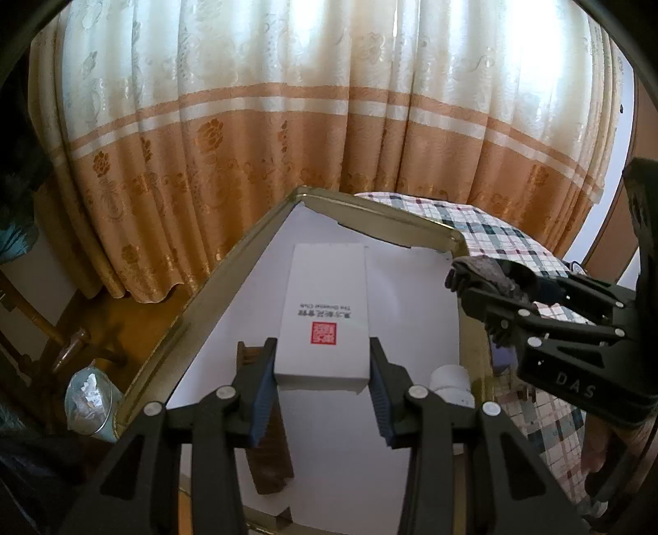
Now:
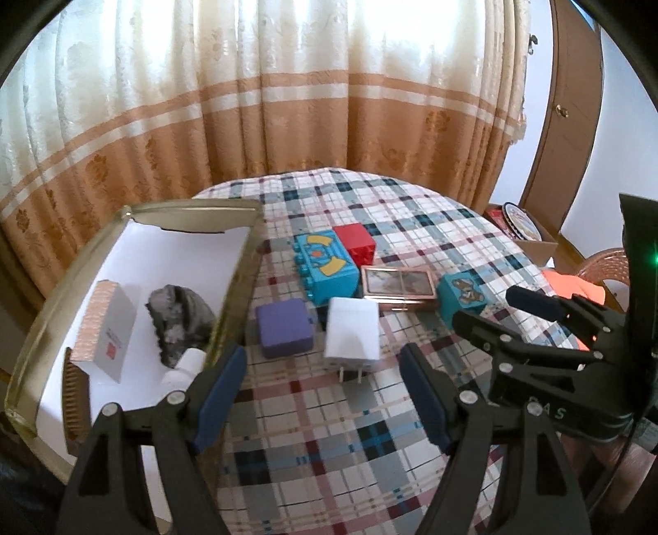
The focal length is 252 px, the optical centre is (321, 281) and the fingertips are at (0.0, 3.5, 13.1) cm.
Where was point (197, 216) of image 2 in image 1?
[381, 222]
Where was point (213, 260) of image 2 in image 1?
[406, 277]
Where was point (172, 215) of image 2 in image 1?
[352, 211]
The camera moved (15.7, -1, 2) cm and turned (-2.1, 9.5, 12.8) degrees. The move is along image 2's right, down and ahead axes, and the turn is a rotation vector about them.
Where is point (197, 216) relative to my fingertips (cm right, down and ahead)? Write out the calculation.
In image 1: (381, 222)
Lens distortion: too large to triangulate
Depth by eye ≈ 25.9 cm
Right of the camera ≈ -14.3 cm
Down from the camera ≈ -7.5 cm
From the fingertips = (right, down, depth) - fingertips = (-14.3, -7.5, 25.9) - (0.0, 3.5, 13.1) = (-14.3, -11.0, 12.8) cm
If I closed now, would that point be between the fingertips? no
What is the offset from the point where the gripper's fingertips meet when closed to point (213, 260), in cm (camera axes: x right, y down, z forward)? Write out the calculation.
In image 1: (406, 277)
Lens distortion: too large to triangulate
Depth by eye ≈ 24.4 cm
Right of the camera ≈ -11.3 cm
Down from the camera ≈ -2.1 cm
From the fingertips = (right, down, depth) - fingertips = (-11.3, -2.1, 24.4) - (0.0, 3.5, 13.1) = (-11.3, -5.6, 11.3) cm
If I closed now, would that point be between the fingertips? no
